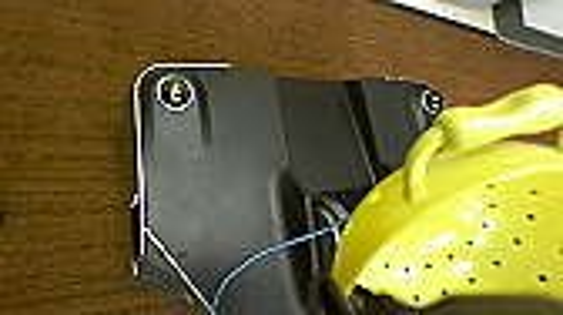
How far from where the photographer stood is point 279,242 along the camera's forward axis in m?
0.458

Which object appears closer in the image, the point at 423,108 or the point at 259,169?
the point at 259,169

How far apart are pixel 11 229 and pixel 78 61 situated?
1.031 feet

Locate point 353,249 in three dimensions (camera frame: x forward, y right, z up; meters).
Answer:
(0.143, 0.034, -0.043)

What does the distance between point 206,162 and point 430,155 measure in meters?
0.372

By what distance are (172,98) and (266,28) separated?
37.9cm

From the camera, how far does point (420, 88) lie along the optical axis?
0.684m

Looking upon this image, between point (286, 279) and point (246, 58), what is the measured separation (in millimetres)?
464

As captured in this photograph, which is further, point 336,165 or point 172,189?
point 336,165

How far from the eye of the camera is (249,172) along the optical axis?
1.562 feet

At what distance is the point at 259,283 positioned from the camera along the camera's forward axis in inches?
16.89

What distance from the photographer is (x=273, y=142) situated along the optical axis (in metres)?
0.505

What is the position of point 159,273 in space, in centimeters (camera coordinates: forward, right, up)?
(42.1, -16.9, -16.0)

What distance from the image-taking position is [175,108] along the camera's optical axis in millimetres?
459

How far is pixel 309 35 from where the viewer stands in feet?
2.429

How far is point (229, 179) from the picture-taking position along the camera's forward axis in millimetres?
463
